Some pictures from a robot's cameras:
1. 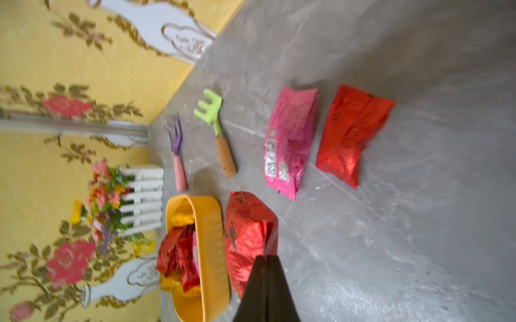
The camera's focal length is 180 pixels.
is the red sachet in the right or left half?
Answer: Right.
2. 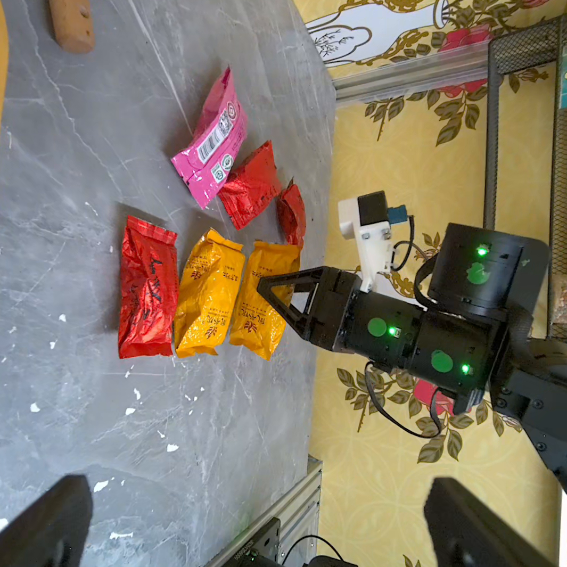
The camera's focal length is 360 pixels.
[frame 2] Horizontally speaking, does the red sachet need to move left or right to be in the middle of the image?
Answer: Right.
